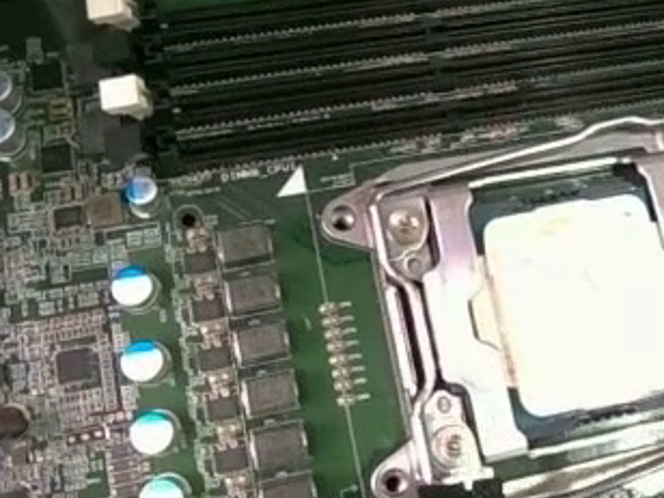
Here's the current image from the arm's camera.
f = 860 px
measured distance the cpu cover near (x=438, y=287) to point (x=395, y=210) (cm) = 1.9
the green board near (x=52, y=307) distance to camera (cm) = 18.0
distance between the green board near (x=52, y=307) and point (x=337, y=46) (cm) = 8.2
